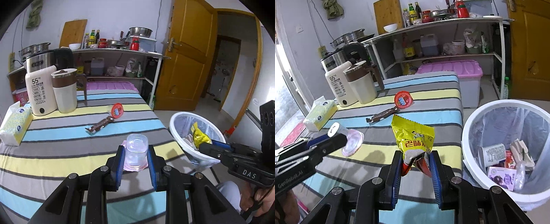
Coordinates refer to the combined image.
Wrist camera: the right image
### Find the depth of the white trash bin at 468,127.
23.6cm

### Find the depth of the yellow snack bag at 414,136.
12.4cm

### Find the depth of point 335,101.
58.9cm

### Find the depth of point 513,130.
27.4cm

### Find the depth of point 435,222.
12.7cm

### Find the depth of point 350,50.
41.9cm

